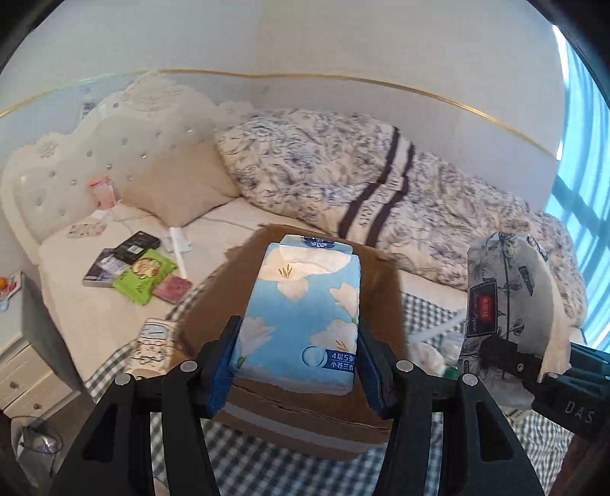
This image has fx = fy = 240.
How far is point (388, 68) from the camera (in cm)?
89.6
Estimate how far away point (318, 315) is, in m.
0.100
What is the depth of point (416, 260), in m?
0.554
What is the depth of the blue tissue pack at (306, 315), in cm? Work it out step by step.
Real size ≈ 5.0 cm
Endpoints: (247, 305), (358, 324)
Apparent size = √((358 − 247)² + (324 − 305)²) = 113 px
Depth = focal length × real size ÷ apparent size = 240 × 5.0 ÷ 113 = 10.6 cm
